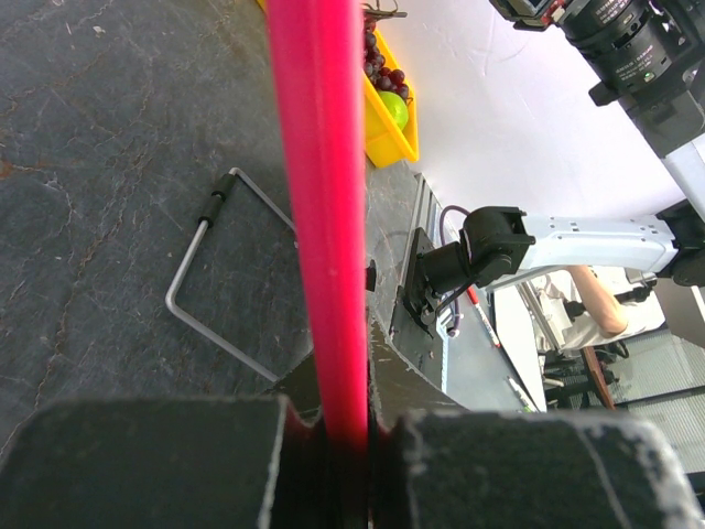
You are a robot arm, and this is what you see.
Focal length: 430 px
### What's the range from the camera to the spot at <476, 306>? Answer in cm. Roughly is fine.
Depth: 82 centimeters.

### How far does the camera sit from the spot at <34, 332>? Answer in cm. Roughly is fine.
18 centimeters or so.

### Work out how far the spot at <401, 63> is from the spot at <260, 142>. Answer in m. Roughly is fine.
About 0.48 meters.

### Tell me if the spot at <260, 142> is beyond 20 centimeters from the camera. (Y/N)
Y.

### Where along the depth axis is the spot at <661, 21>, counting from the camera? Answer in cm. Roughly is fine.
Somewhere near 35 centimeters.

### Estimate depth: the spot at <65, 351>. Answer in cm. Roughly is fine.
About 19 centimeters.

